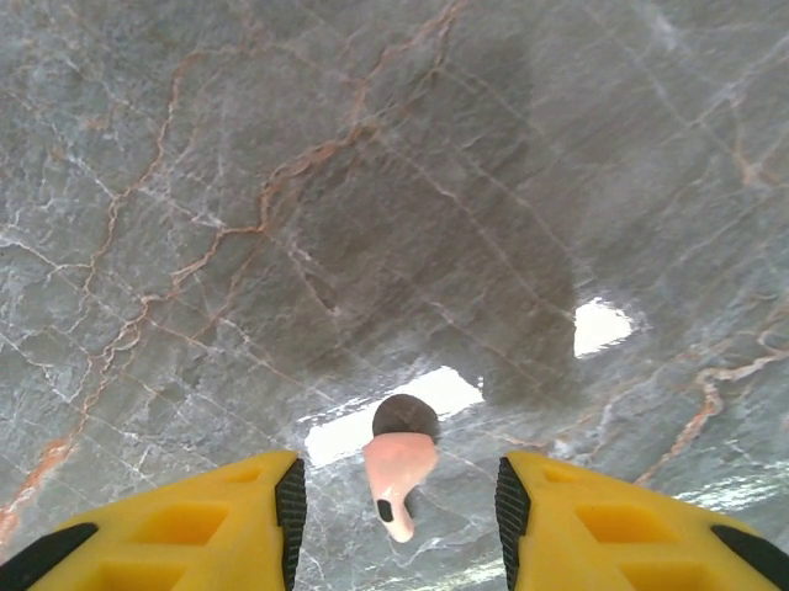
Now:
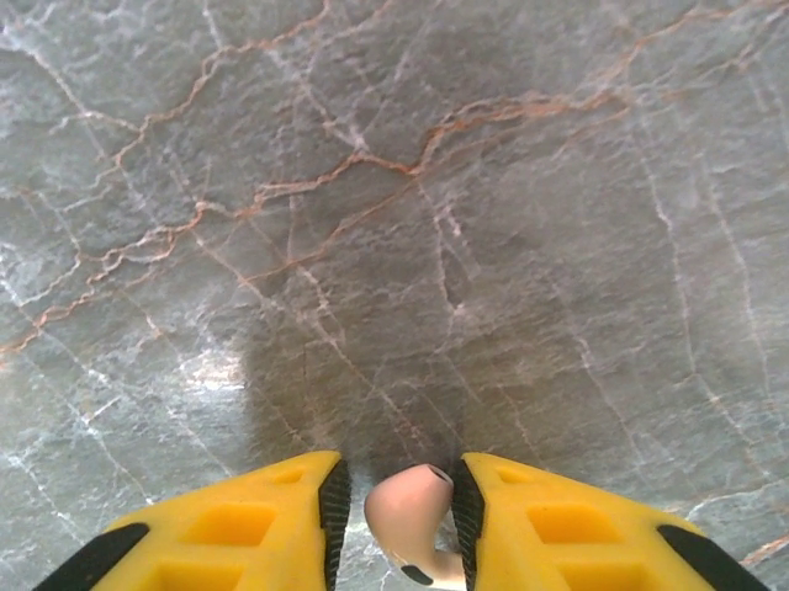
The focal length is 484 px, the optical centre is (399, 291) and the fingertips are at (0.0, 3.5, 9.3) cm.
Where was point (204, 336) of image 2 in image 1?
[182, 386]
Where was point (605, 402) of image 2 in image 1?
[481, 344]
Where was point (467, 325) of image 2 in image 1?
[348, 320]
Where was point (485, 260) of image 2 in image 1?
[336, 270]
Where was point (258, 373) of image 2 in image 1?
[227, 401]
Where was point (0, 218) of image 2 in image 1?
[37, 349]
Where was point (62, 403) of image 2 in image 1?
[117, 461]
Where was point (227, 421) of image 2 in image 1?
[223, 443]
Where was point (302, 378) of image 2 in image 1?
[257, 396]
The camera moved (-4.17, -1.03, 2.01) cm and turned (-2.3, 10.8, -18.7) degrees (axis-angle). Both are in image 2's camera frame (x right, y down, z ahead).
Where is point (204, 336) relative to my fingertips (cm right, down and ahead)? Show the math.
In image 1: (182, 386)
Lens distortion: small
Corrected for the turn = (182, 386) rotated by (2.3, -10.8, 18.7) degrees = (45, 278)
Parallax in x = 45 - 204 = -159 px
Pixels from centre = 45 - 399 = -354 px
Depth = (focal length · move right - pixels from centre · move ahead) / parallax = (484 · (-4.17) - (-354) · 2.01) / (-159) = (-2018.28 - (-711.54)) / (-159) = -1306.74 / (-159) = 8.2 cm
Right of the camera = (x - centre x) · depth / focal length = (204 - 399) · 8.2 / 484 = -3.3 cm
Down from the camera = (y - centre y) · depth / focal length = (336 - 291) · 8.2 / 484 = 0.8 cm
From the fingertips = (right, down, depth) - fingertips = (-3.3, 0.8, 8.2) - (0.0, 3.5, 9.3) = (-3.3, -2.7, -1.1) cm
Between the fingers? no
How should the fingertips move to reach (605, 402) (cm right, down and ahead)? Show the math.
In image 1: (481, 344)
Lens distortion: small
Corrected for the turn = (481, 344) rotated by (2.3, -10.8, 18.7) degrees = (373, 333)
Parallax in x = 373 - 605 = -232 px
Pixels from centre = 373 - 399 = -26 px
Depth = (focal length · move right - pixels from centre · move ahead) / parallax = (484 · (-4.17) - (-26) · 2.01) / (-232) = (-2018.28 - (-52.26)) / (-232) = -1966.02 / (-232) = 8.5 cm
Right of the camera = (x - centre x) · depth / focal length = (605 - 399) · 8.5 / 484 = 3.6 cm
Down from the camera = (y - centre y) · depth / focal length = (402 - 291) · 8.5 / 484 = 1.9 cm
From the fingertips = (right, down, depth) - fingertips = (3.6, 1.9, 8.5) - (0.0, 3.5, 9.3) = (3.6, -1.6, -0.8) cm
Between the fingers? maybe
